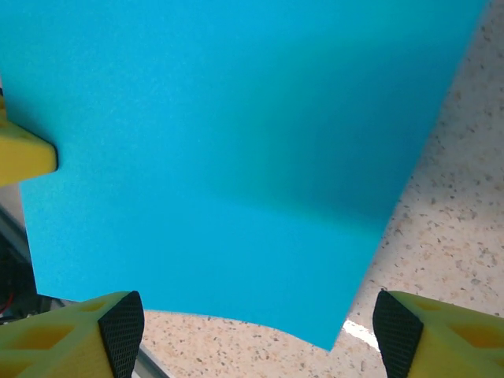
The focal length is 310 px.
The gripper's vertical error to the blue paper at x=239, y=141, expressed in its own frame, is 2.7 cm up.
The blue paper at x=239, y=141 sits 8.4 cm from the gripper's fingertips.
